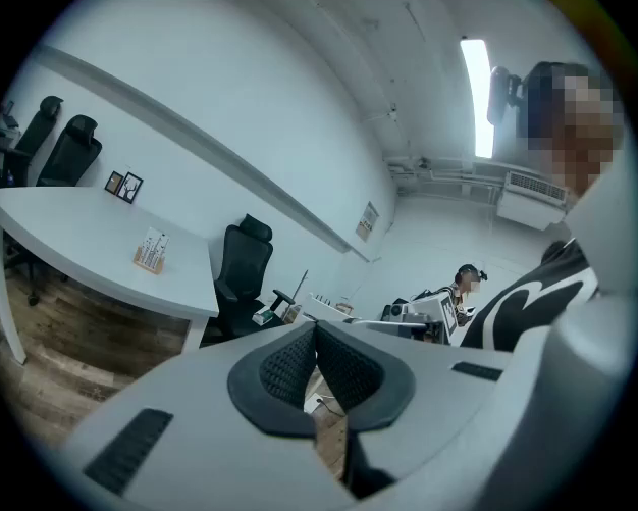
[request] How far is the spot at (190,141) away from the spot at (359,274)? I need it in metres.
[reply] 2.71 m.
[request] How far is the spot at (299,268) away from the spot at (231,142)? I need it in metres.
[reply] 1.43 m.
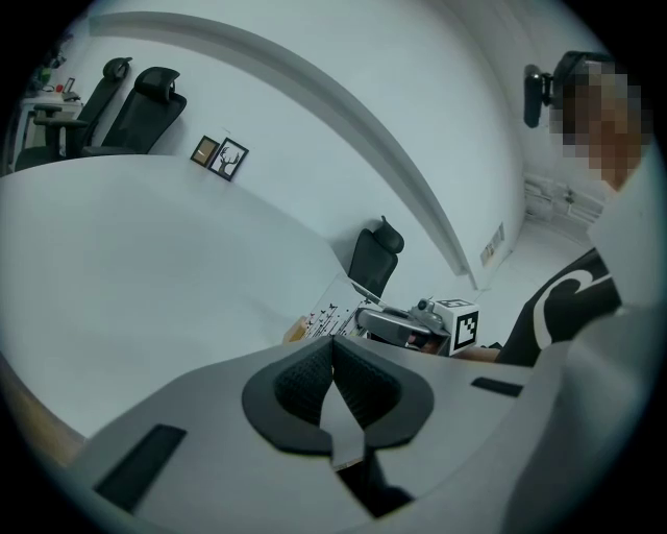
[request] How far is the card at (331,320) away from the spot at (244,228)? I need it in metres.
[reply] 0.40 m.
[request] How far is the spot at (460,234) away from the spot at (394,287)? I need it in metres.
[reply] 0.76 m.
